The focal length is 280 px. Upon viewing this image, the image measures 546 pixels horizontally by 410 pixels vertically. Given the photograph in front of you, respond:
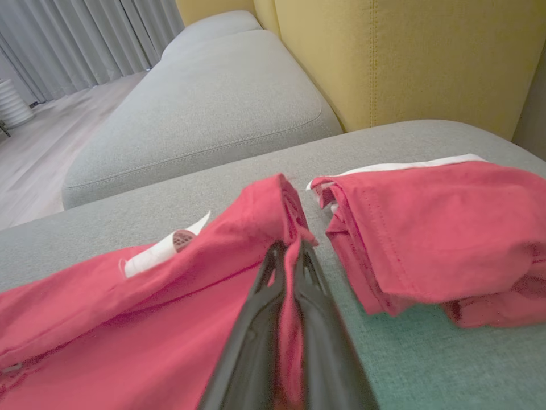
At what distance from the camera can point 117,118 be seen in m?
0.69

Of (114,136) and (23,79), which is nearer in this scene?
(114,136)

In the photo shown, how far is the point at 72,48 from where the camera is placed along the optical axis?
303.3 cm

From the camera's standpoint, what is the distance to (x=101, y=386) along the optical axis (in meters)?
0.14

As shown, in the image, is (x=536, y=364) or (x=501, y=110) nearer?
(x=536, y=364)

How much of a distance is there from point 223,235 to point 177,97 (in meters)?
0.59

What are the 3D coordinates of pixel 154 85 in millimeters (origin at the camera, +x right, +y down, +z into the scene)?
(-327, -332, 820)

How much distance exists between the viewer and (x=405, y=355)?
0.458 ft

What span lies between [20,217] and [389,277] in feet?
5.22

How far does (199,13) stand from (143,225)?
2.55 meters

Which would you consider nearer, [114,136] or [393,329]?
[393,329]

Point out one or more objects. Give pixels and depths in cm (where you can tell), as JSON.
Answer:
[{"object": "garment", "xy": [94, 308], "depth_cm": 15.6}, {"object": "white label", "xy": [161, 250]}]

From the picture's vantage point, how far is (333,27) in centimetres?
49.2

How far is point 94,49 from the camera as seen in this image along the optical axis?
3062 mm

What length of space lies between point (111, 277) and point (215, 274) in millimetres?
78

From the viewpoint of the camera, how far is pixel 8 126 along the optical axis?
2.63 metres

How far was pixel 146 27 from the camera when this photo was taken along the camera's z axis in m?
3.00

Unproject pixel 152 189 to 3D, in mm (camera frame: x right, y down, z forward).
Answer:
(-149, -19, 358)
